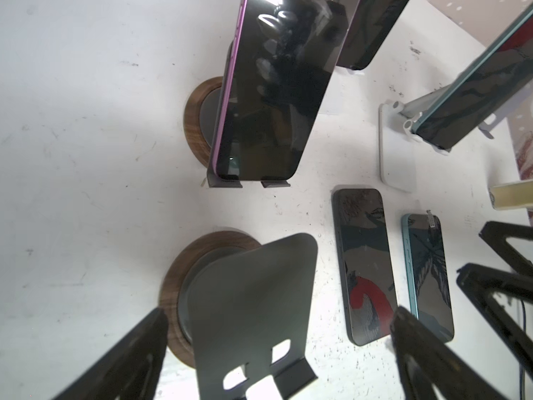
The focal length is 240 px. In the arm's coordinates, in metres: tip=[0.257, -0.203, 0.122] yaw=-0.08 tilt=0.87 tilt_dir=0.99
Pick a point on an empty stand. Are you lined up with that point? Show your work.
Empty stand: at (251, 304)
Spot straight below the gripper: (253, 305)
Gap right in the picture ~ -0.001 m
Gap up in the picture ~ 0.000 m
Picture right, in the arm's axes = (cos(yaw), sin(yaw)) = (cos(-0.08), sin(-0.08)) = (0.997, -0.080)
Picture up, in the arm's axes = (-sin(yaw), cos(yaw)) = (0.080, 0.997)
Move = gap right * picture right + gap up * picture up = -0.001 * (0.997, -0.080) + 0.000 * (0.080, 0.997) = (-0.001, 0.000) m
New position = tip + move = (0.257, -0.203) + (-0.001, 0.000) = (0.256, -0.203) m
Length of the move = sqrt((-0.001)**2 + 0.000**2) = 0.001 m
Lined up (within 0.02 m)? 0.001 < 0.02, so yes
